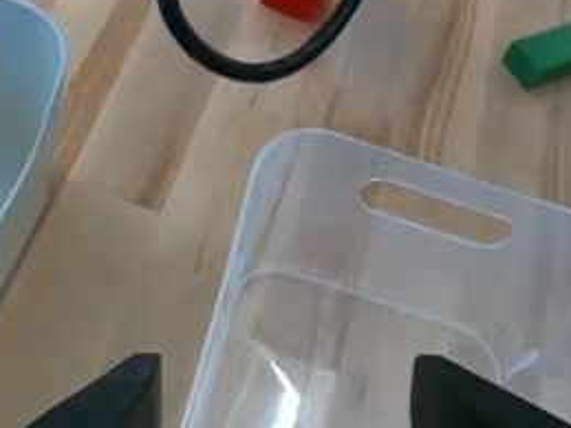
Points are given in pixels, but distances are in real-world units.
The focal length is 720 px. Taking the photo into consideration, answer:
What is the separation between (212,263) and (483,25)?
0.732 ft

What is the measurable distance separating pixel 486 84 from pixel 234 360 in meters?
0.21

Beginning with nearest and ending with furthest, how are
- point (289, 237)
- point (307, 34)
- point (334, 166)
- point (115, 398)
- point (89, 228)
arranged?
point (115, 398) < point (334, 166) < point (89, 228) < point (289, 237) < point (307, 34)

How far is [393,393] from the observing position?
0.945ft

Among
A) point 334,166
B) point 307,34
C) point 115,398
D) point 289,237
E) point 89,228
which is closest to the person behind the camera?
point 115,398

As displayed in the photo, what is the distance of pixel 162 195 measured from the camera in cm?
30.9

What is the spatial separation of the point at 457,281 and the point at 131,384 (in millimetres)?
246

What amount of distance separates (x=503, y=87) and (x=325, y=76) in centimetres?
10.0

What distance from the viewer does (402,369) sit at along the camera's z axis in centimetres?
29.5

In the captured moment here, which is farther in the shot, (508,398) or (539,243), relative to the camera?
(539,243)

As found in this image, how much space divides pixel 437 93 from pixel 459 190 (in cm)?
13.0

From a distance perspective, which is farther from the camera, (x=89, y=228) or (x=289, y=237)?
(x=289, y=237)

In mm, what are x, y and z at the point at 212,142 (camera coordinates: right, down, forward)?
(-34, -32, 330)

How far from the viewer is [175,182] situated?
1.032 feet

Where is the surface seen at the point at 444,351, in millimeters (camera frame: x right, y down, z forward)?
(66, 58, 303)

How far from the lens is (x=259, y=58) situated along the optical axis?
1.192ft

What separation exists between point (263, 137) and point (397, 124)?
0.07m

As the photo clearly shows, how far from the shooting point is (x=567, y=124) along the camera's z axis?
392mm

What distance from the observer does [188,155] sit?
32.3 cm

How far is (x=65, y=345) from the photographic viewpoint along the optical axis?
0.27 metres

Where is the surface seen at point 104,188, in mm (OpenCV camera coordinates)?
(-78, -11, 304)

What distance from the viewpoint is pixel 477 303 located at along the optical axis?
0.32 meters
